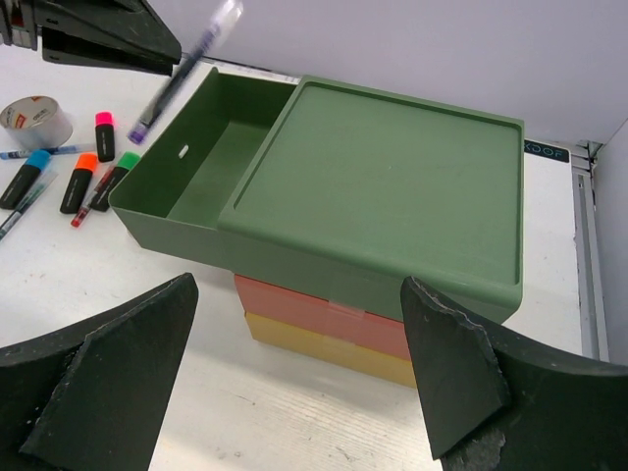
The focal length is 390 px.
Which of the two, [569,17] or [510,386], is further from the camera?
[569,17]

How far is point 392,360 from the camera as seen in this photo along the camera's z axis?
14.09 inches

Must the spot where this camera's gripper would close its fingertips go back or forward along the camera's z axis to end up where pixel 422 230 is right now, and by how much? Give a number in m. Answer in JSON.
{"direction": "forward", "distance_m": 0.105}

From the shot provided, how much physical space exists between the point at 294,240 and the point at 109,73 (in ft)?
2.257

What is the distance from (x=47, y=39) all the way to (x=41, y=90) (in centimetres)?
58.0

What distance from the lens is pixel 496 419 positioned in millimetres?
74

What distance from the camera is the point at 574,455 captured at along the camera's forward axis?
57mm

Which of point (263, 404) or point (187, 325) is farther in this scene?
point (263, 404)

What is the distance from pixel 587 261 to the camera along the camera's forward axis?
527 mm

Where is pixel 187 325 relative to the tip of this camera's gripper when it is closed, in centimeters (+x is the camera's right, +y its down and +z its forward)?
(-4.0, 1.4, -0.7)

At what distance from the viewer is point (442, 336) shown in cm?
10.5

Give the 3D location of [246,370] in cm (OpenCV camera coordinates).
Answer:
(-7.4, 14.1, 41.8)

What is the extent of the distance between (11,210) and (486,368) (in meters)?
0.651

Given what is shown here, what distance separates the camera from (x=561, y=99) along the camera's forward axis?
0.626m

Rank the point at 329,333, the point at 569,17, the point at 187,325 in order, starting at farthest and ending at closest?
1. the point at 569,17
2. the point at 329,333
3. the point at 187,325

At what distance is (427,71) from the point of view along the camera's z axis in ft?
2.180

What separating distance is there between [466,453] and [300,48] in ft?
2.462

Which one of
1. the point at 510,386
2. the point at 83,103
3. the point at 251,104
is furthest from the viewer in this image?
the point at 83,103

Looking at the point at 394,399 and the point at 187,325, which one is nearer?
the point at 187,325

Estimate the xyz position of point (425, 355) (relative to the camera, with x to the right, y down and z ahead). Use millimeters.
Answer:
(34, 35, 119)

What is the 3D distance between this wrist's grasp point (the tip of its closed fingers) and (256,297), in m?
0.196

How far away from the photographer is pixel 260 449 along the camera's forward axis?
1.228 ft

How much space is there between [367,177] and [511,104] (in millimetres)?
520

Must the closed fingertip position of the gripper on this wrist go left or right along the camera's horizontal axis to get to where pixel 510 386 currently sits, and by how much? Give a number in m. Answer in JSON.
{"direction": "right", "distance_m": 0.042}

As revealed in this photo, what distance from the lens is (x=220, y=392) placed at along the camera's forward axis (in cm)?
40.4

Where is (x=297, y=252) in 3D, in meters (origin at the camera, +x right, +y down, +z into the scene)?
(-0.011, 0.007, 0.253)

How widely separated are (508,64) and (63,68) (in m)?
0.806
